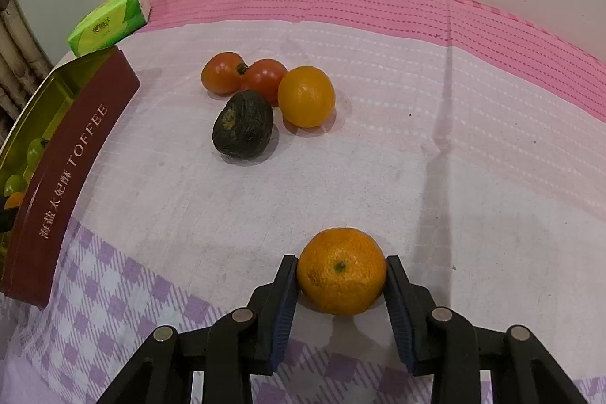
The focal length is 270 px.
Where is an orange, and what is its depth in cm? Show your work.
Position in the image: (342, 271)
Edges: (311, 239), (373, 301)
Apparent size = √((373 - 311)² + (301 - 239)²) = 88 px
Physical size ≈ 3.6 cm
Distance from the camera = focal length · physical size / apparent size = 270 · 3.6 / 88 = 11.0 cm
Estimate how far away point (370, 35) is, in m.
0.216
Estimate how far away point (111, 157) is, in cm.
16.0
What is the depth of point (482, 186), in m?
0.145
